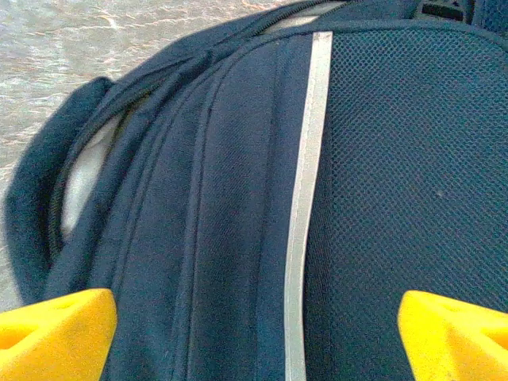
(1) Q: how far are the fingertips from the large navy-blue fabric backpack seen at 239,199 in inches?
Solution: 2.0
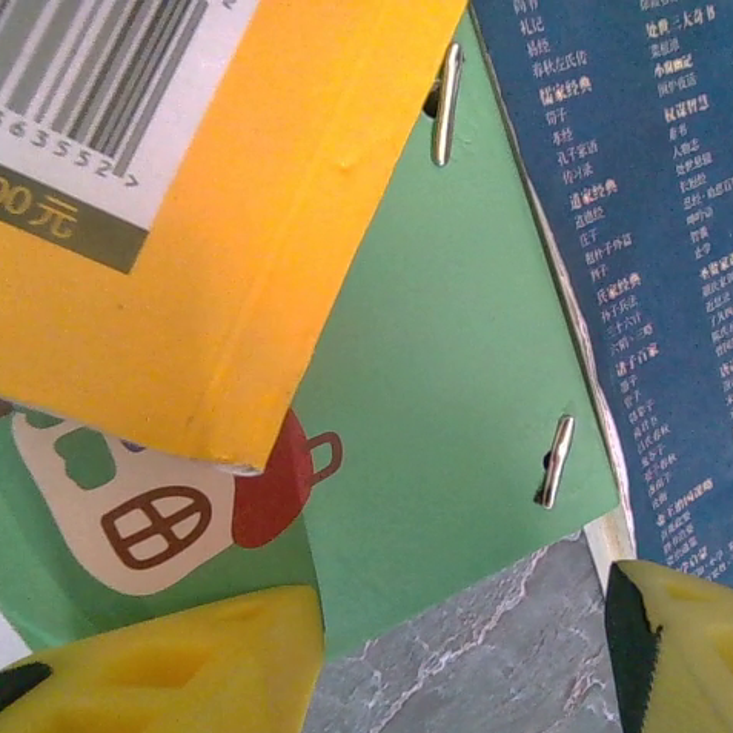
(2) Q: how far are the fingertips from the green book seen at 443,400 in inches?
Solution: 1.2
